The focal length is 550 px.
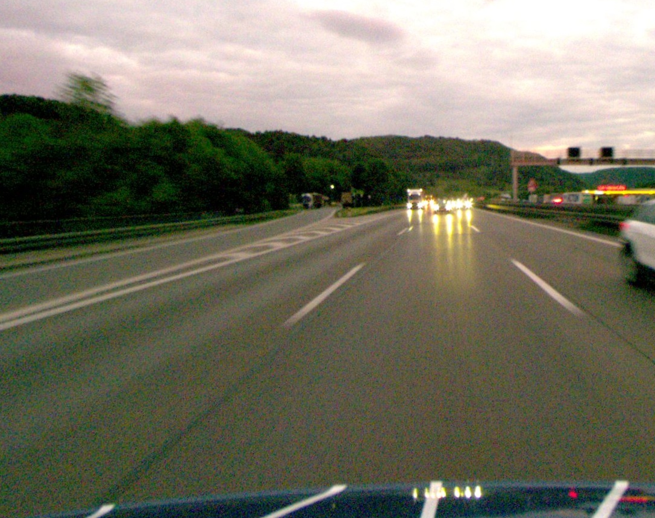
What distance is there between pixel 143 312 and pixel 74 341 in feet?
6.40

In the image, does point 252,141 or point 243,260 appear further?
point 252,141

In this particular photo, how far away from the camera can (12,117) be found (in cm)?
5694

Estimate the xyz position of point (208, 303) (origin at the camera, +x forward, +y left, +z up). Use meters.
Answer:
(10.35, 1.96, -0.73)

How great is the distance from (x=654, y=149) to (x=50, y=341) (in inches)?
2490

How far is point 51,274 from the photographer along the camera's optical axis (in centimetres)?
1624

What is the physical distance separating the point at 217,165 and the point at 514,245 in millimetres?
36823

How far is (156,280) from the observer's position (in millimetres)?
13811

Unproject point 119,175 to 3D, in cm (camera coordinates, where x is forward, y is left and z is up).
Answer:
(4580, 1533, 658)

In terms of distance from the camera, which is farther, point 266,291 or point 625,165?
point 625,165

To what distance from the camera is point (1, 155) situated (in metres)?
44.8

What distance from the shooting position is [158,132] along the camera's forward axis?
52.8 metres

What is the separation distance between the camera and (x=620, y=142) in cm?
5512

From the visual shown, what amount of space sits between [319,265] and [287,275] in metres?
2.16

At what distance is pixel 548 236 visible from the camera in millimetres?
21009

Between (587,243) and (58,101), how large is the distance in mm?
57634

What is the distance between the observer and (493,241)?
19.3 metres

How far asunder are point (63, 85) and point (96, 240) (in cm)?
4319

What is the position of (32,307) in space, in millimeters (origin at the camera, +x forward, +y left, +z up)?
(10872, 4926, -777)

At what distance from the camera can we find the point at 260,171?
67281 mm

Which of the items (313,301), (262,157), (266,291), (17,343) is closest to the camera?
(17,343)

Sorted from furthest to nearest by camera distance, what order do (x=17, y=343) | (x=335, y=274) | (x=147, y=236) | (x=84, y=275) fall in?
(x=147, y=236)
(x=84, y=275)
(x=335, y=274)
(x=17, y=343)

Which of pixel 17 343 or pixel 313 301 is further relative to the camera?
pixel 313 301
